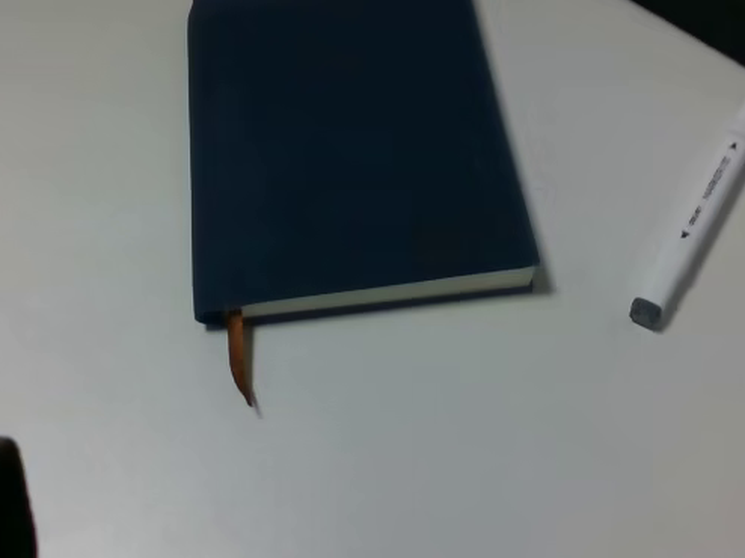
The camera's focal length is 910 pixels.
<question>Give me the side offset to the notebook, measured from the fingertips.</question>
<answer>0.6 in left.</answer>
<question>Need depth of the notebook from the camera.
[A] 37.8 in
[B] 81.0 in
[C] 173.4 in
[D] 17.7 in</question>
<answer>D</answer>
